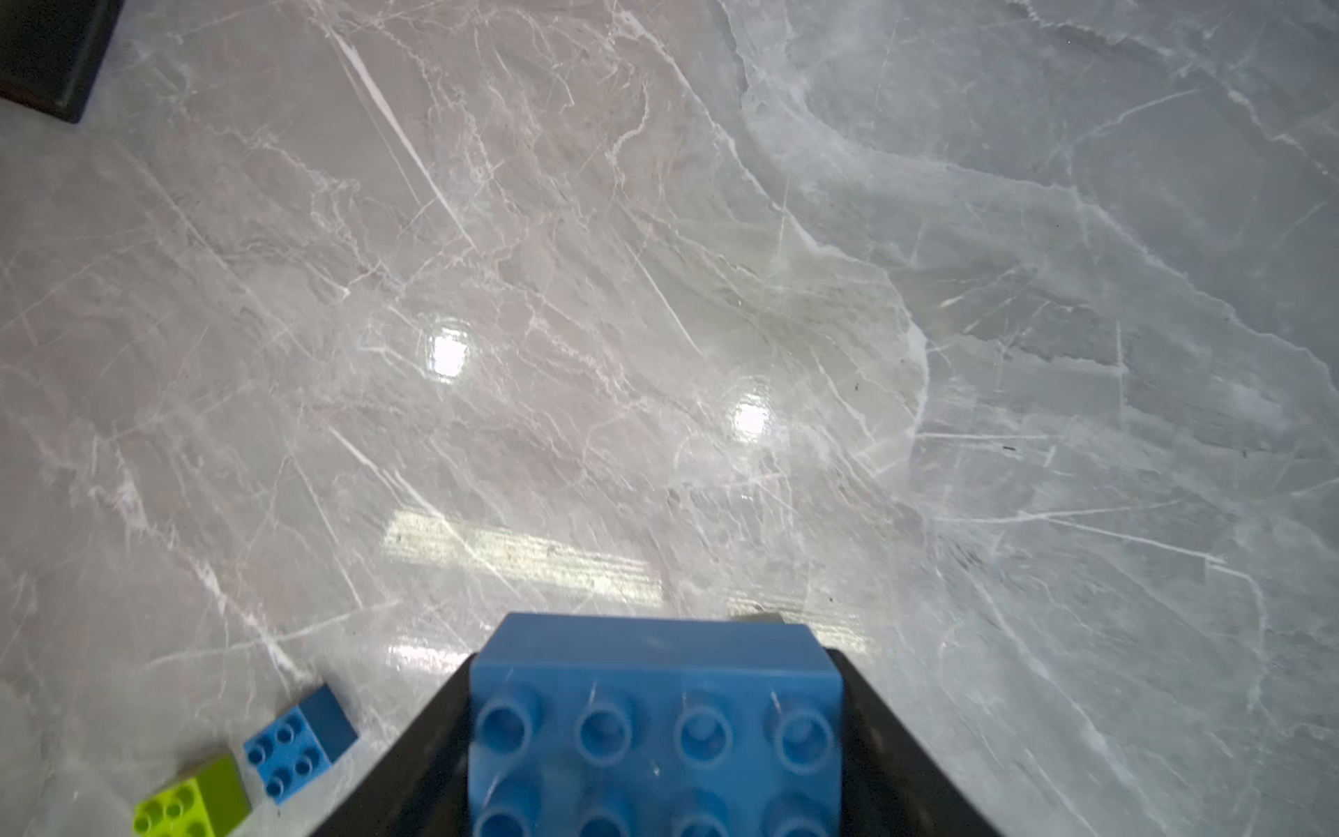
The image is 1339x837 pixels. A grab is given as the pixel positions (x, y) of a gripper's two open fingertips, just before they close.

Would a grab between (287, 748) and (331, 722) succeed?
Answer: No

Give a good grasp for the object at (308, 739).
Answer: [[243, 767], [364, 684]]

